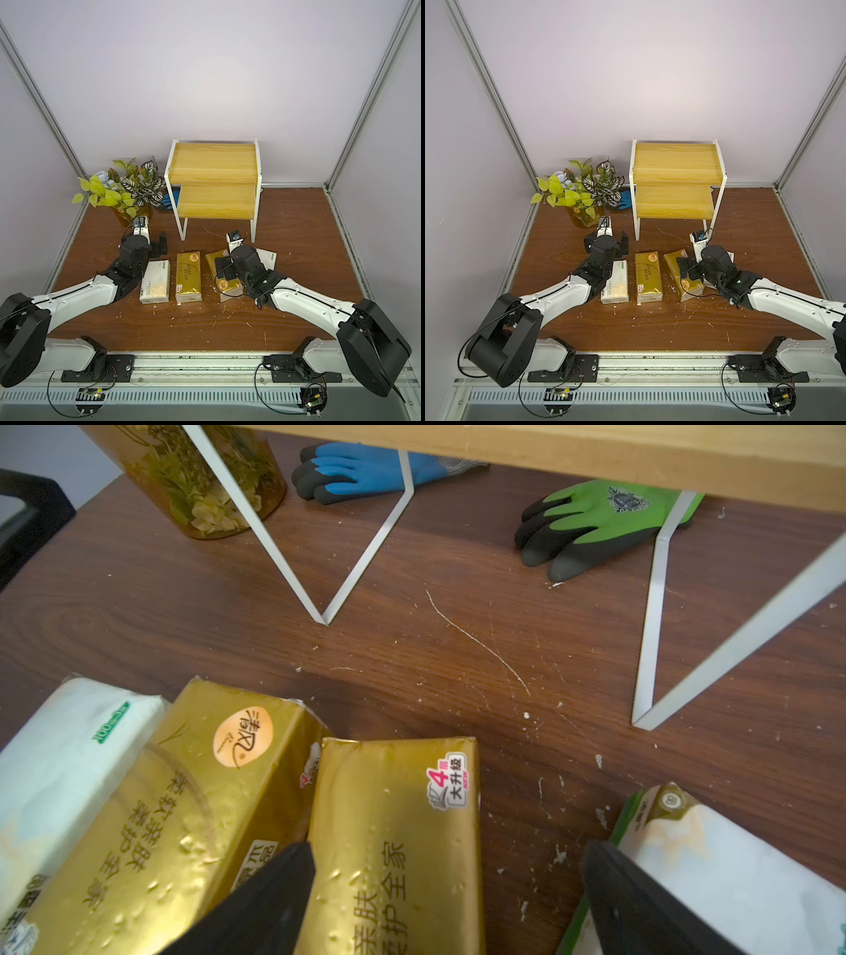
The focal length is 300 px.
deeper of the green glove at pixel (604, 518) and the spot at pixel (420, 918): green glove at pixel (604, 518)
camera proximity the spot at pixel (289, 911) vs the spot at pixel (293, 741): spot at pixel (289, 911)
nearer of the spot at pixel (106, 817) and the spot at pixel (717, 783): spot at pixel (106, 817)
